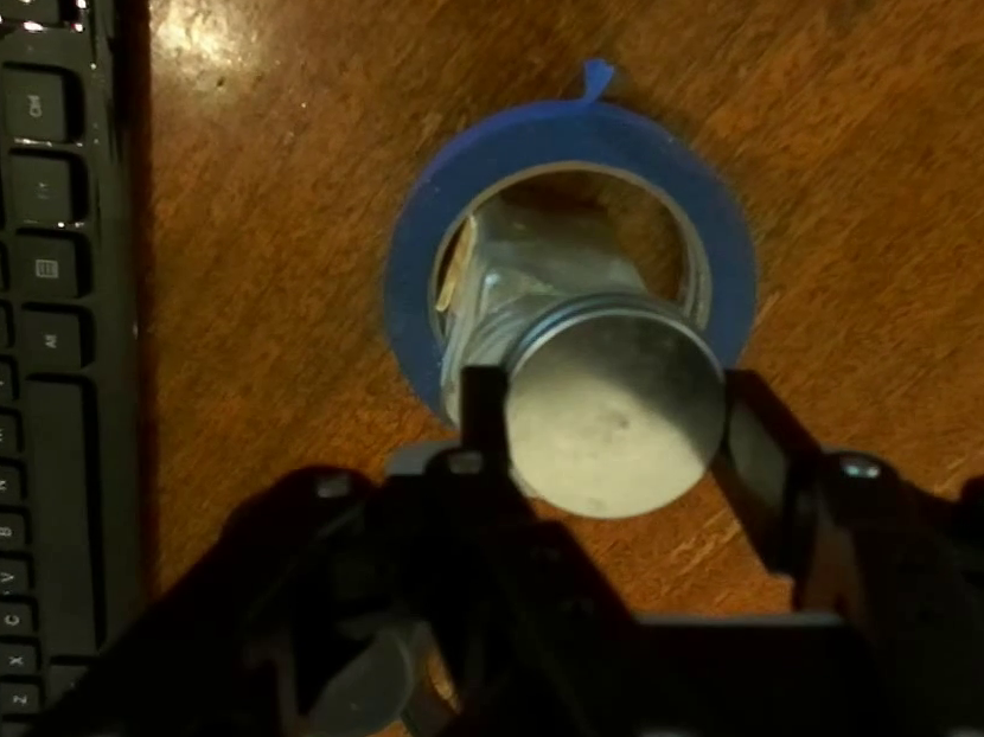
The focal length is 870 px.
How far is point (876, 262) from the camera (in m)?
0.27
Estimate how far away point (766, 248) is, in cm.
26.8
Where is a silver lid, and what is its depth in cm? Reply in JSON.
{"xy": [617, 378], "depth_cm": 16.4}
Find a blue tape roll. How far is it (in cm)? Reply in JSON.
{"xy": [580, 133], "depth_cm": 23.3}
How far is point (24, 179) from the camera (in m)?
0.25
